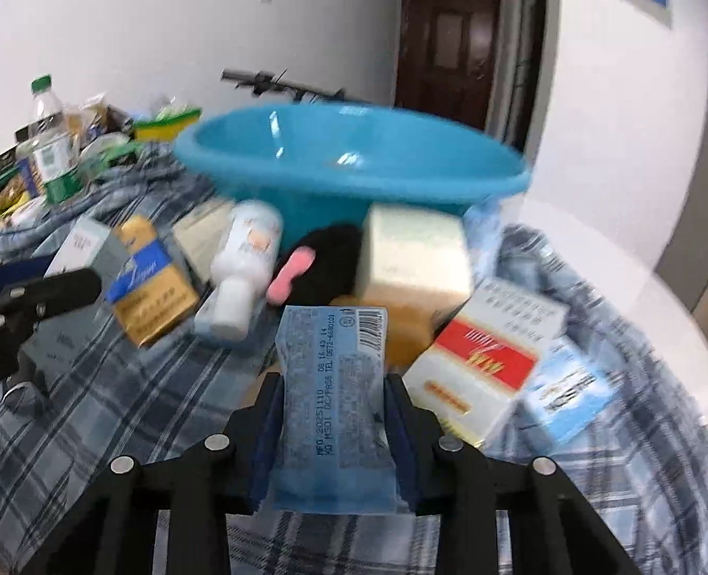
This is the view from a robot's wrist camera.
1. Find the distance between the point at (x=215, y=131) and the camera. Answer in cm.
29.9
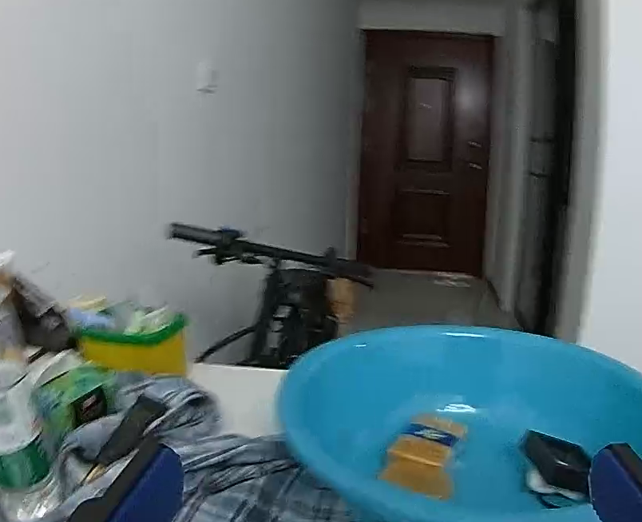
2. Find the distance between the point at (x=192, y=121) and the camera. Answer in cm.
135.3
